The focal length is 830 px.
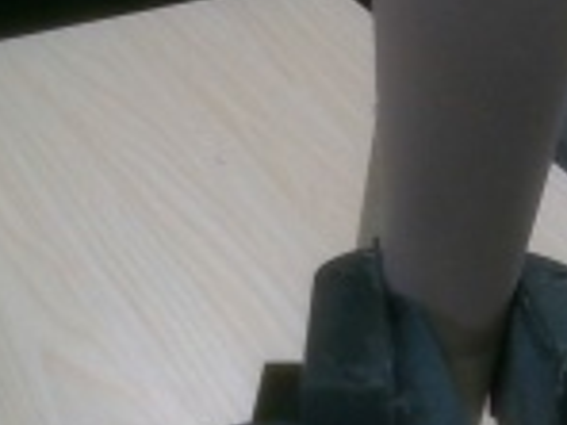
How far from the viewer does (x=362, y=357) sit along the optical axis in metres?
0.081

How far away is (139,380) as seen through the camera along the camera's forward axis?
41.8 centimetres

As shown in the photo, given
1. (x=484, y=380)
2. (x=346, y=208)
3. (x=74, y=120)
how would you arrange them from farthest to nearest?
(x=74, y=120)
(x=346, y=208)
(x=484, y=380)

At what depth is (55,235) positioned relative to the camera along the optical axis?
1.603 feet

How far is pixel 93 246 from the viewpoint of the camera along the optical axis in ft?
1.587

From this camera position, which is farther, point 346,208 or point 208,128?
point 208,128

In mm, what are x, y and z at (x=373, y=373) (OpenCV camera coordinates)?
(9, 15, 78)

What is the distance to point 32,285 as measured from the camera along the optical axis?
460 millimetres

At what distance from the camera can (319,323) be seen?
88 mm

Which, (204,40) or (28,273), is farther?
(204,40)

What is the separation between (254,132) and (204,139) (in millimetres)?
34

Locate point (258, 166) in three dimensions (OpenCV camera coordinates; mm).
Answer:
(-15, -29, 546)

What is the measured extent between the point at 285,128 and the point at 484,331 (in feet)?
1.607

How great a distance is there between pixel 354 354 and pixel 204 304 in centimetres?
38.0

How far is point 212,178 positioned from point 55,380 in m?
0.172

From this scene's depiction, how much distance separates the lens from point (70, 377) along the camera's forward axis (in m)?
0.417

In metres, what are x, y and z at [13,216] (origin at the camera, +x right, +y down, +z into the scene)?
(-0.155, 0.003, 0.497)

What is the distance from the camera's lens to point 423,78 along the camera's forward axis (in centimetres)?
7.2

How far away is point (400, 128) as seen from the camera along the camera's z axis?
7.9cm

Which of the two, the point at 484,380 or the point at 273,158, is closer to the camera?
the point at 484,380

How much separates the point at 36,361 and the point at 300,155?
222 millimetres

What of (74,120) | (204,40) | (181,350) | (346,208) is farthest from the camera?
(204,40)

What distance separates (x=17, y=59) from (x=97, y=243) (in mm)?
198
